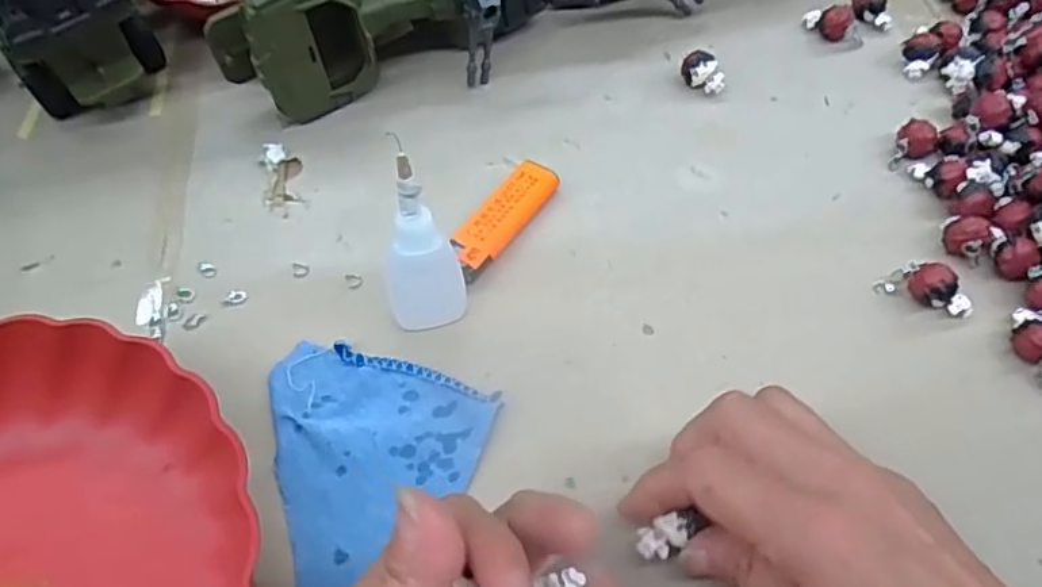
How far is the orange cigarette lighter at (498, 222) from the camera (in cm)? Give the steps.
Edge pixels: (550, 169), (461, 266)
Actual size ≈ 6.9 cm
Size in the image = √((550 − 461)² + (266 − 169)²) = 132 px
Focal length ≈ 760 px
Distance from the camera = focal length × actual size ÷ size in the image = 760 × 6.9 ÷ 132 = 39.7 cm
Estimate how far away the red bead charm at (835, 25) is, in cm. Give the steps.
Edge pixels: (802, 21), (858, 21)
Actual size ≈ 3.5 cm
Size in the image = 858 − 802 = 56 px
Distance from the camera = focal length × actual size ÷ size in the image = 760 × 3.5 ÷ 56 = 47.5 cm
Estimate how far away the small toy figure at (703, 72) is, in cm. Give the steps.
Edge pixels: (706, 50), (706, 95)
Actual size ≈ 2.7 cm
Size in the image = 95 − 50 = 45 px
Distance from the camera = focal length × actual size ÷ size in the image = 760 × 2.7 ÷ 45 = 45.6 cm
